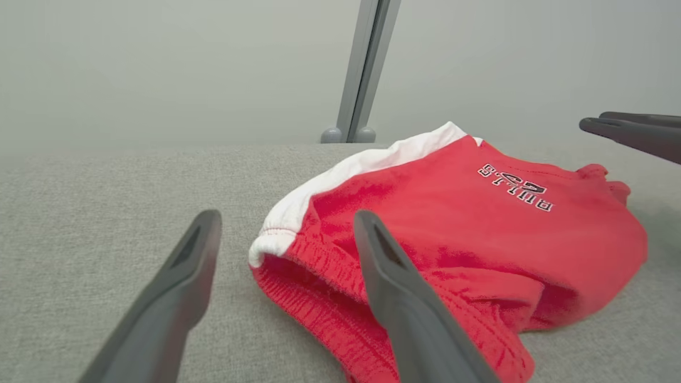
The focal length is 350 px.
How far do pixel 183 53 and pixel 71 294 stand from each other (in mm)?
439

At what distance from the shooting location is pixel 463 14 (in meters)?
0.607

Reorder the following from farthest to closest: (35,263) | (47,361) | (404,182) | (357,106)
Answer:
(357,106) → (404,182) → (35,263) → (47,361)

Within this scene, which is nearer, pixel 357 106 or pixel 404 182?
pixel 404 182

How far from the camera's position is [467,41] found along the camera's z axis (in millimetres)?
640

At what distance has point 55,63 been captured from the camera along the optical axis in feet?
1.470

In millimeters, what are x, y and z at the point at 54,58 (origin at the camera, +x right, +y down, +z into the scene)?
(-405, -192, 444)

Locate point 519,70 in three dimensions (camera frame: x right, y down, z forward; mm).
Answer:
(341, -232, 710)

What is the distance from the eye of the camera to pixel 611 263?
20.4cm

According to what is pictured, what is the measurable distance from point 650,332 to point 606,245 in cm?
5.7

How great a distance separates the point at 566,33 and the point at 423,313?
0.802 meters

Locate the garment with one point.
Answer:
(483, 235)

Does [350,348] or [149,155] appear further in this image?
[149,155]

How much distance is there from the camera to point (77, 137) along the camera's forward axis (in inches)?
20.26

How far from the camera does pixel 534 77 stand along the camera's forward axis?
0.730 metres

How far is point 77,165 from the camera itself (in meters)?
0.255

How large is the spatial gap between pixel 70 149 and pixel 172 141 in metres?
0.165

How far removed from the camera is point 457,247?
0.599 ft
